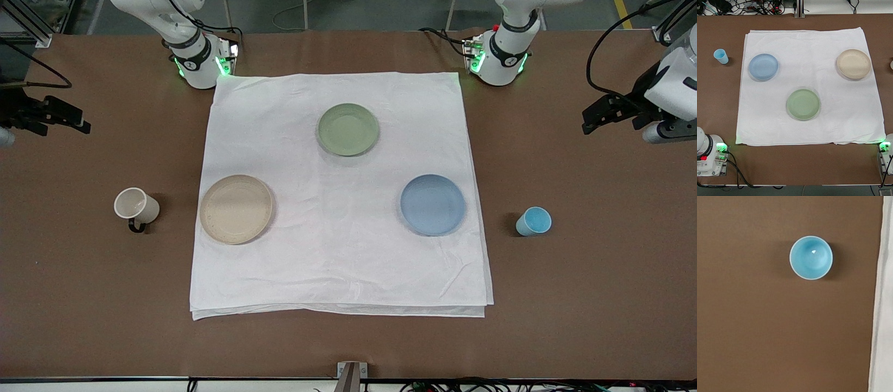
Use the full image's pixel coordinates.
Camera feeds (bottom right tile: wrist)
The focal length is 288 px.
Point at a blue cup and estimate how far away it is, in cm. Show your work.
Location: (811, 257)
Opposite edges: (811, 236), (811, 279)
Apparent size = 279 - 236 = 43 px
Physical size: about 8.2 cm
Depth = focal length * physical size / apparent size = 288 * 8.2 / 43 = 54.9 cm
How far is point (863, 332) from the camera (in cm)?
61.2
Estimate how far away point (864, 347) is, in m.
0.618
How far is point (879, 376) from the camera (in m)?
0.627
